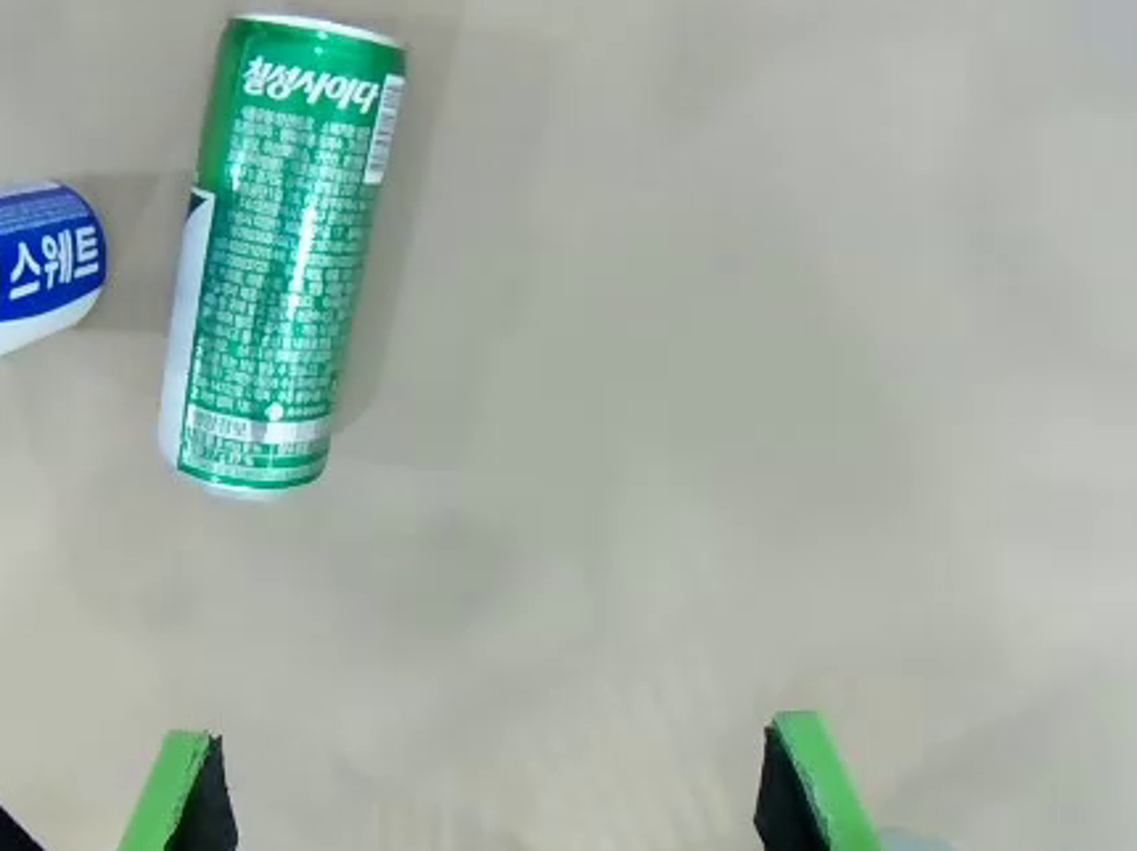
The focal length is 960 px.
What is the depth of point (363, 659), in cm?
33.1
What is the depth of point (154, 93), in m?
0.273
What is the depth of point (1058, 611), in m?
0.300
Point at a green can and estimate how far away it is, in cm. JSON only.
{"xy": [302, 109], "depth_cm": 22.9}
